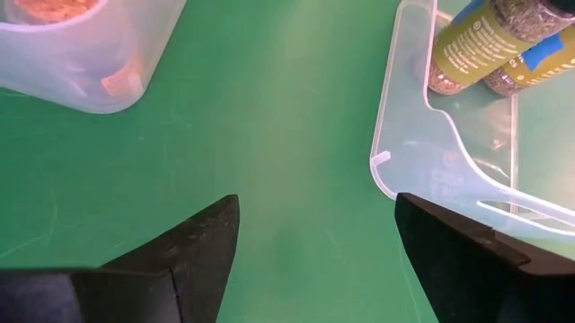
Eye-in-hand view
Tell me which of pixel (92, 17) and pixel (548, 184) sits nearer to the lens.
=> pixel (92, 17)
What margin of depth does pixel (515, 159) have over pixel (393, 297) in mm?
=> 53
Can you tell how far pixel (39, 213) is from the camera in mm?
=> 146
